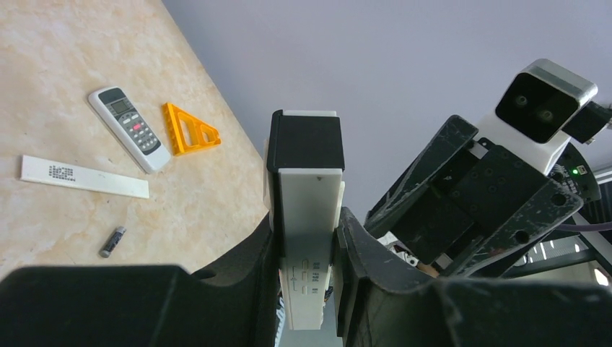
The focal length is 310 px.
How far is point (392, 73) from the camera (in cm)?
72.9
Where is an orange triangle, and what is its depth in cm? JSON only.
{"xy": [189, 130], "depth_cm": 58.7}
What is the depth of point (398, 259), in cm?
9.5
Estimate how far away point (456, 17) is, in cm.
65.7
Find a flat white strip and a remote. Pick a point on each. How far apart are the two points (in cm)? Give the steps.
Flat white strip: pixel (82, 177), depth: about 37.5 cm
Remote: pixel (310, 188), depth: about 9.6 cm
Offset in the image plane: about 27.7 cm
Depth offset = 37.5 - 9.6 = 27.9 cm
Distance = sqrt(offset in the image plane^2 + depth offset^2) = sqrt(27.7^2 + 27.9^2) = 39.3 cm
